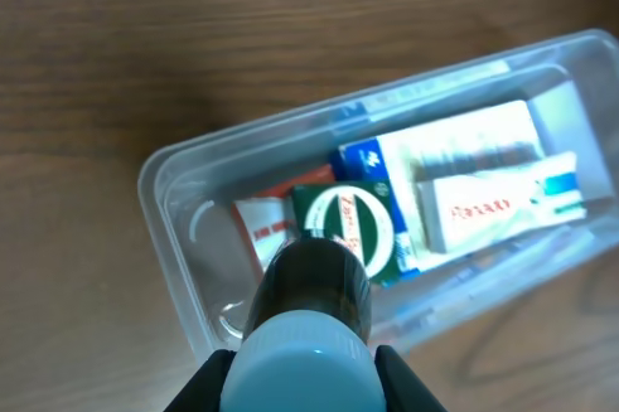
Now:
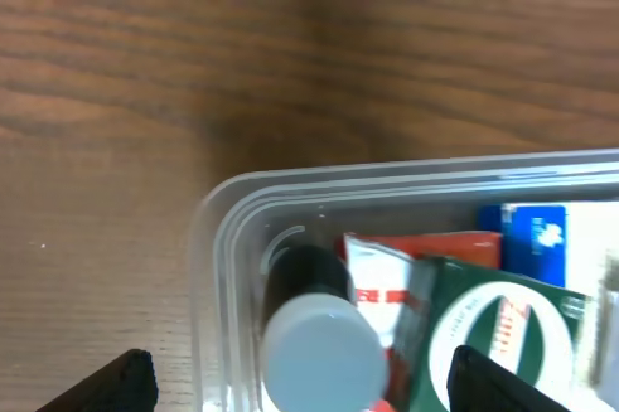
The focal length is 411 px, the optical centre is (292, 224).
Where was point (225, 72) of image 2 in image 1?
[105, 108]
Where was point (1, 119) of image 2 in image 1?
out of view
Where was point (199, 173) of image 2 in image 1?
[105, 185]
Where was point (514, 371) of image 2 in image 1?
[359, 237]
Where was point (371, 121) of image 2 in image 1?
[225, 117]
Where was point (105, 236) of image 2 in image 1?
[41, 253]
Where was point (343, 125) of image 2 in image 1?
[206, 125]
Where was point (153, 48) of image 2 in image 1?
[43, 103]
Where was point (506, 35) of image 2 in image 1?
[302, 38]
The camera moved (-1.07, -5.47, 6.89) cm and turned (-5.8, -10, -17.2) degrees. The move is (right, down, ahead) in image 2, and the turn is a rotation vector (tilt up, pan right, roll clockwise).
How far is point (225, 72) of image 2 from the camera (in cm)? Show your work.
In image 1: (105, 108)
Lens distortion: small
With the camera's turn undone = (105, 108) rotated by (5.8, 10, 17.2) degrees = (227, 30)
Disparity in y = 30 - 72 = -42 px
Pixels from centre = 30 - 224 = -194 px
Depth = (focal length × move down - pixels from centre × move ahead) / disparity = (411 × (-5.47) - (-194) × 6.89) / (-42) = (-2248.17 - (-1336.66)) / (-42) = -911.51 / (-42) = 21.7 cm
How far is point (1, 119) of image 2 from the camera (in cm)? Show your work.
In image 1: out of view, so can't triangulate
Estimated depth ≈ 20.2 cm
